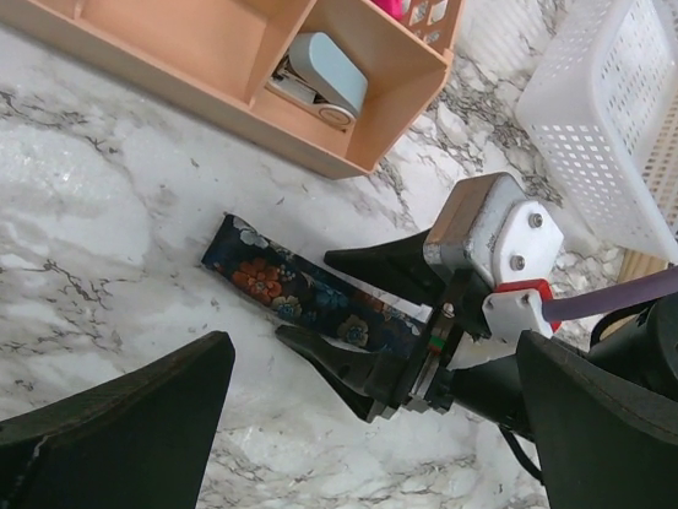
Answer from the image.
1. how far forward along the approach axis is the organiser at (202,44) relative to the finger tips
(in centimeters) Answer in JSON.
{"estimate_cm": 17.0}
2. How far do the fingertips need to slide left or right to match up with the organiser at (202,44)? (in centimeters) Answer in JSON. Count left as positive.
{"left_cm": 9.3}
